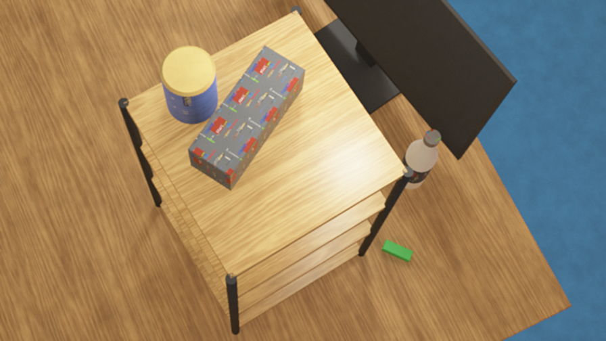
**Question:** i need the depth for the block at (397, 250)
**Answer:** Around 1.72 m.

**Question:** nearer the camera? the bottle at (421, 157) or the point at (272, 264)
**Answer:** The point at (272, 264) is closer to the camera.

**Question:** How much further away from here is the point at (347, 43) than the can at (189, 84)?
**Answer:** 0.73 m farther.

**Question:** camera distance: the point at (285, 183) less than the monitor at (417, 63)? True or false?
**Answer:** true

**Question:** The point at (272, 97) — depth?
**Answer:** 1.18 m from the camera.

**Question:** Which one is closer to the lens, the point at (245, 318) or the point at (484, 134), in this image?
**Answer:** The point at (245, 318) is closer.

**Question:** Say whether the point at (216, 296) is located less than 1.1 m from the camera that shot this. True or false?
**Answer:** false

